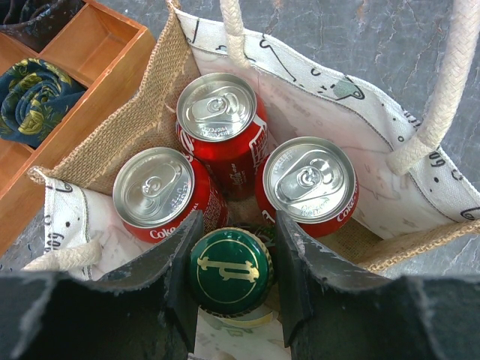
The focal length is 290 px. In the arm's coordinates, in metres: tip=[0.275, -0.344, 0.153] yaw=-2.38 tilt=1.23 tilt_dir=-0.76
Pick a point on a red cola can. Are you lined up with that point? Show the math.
Red cola can: pixel (162, 184)
Spot straight below the gripper: (263, 248)
Offset right in the image ≈ -0.051 m
Offset up in the image ≈ 0.026 m
Image right, in the arm's axes = (cos(yaw), sin(yaw)) = (cos(-2.38), sin(-2.38)) = (-0.724, -0.690)
Image up, in the arm's axes = (-sin(yaw), cos(yaw)) = (0.690, -0.724)
Move = offset right × image right + offset up × image up = -0.051 × (-0.724, -0.690) + 0.026 × (0.690, -0.724) = (0.055, 0.016) m
Target = tip + move = (0.275, -0.344) + (0.055, 0.016) = (0.330, -0.328) m
Length of the move = √(0.055² + 0.016²) = 0.057 m
Lined up (within 0.02 m)? 0.057 ≥ 0.02, so no
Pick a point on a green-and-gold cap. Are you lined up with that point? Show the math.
Green-and-gold cap: pixel (230, 271)
Spot straight below the gripper: (263, 248)
Offset right in the image ≈ 0.004 m
Offset up in the image ≈ -0.028 m
Image right, in the arm's axes = (cos(yaw), sin(yaw)) = (cos(-2.38), sin(-2.38)) = (-0.724, -0.690)
Image up, in the arm's axes = (-sin(yaw), cos(yaw)) = (0.690, -0.724)
Move = offset right × image right + offset up × image up = 0.004 × (-0.724, -0.690) + (-0.028) × (0.690, -0.724) = (-0.022, 0.018) m
Target = tip + move = (0.275, -0.344) + (-0.022, 0.018) = (0.253, -0.326) m
Length of the move = √((-0.022)² + 0.018²) = 0.028 m
Lined up (within 0.02 m)? 0.028 ≥ 0.02, so no
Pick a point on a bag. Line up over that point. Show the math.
Bag: pixel (402, 210)
Spot straight below the gripper: (263, 248)
Offset right in the image ≈ 0.093 m
Offset up in the image ≈ 0.008 m
Image right, in the arm's axes = (cos(yaw), sin(yaw)) = (cos(-2.38), sin(-2.38)) = (-0.724, -0.690)
Image up, in the arm's axes = (-sin(yaw), cos(yaw)) = (0.690, -0.724)
Move = offset right × image right + offset up × image up = 0.093 × (-0.724, -0.690) + 0.008 × (0.690, -0.724) = (-0.062, -0.070) m
Target = tip + move = (0.275, -0.344) + (-0.062, -0.070) = (0.213, -0.414) m
Length of the move = √((-0.062)² + (-0.070)²) = 0.094 m
Lined up already (within 0.02 m)? 0.094 ≥ 0.02, so no
